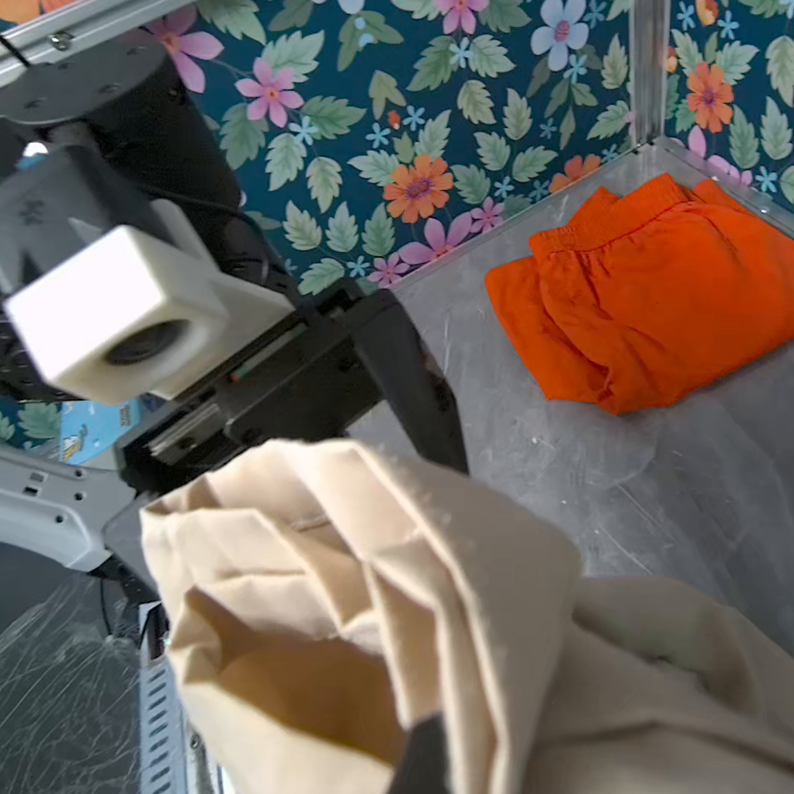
Looking at the bright orange shorts, how wide is it? Use inches. Side to side, the width of the bright orange shorts is about 12.6 inches.
distance camera the elastic waistband
Use inches. In camera coordinates, the elastic waistband has a depth of 26.4 inches.
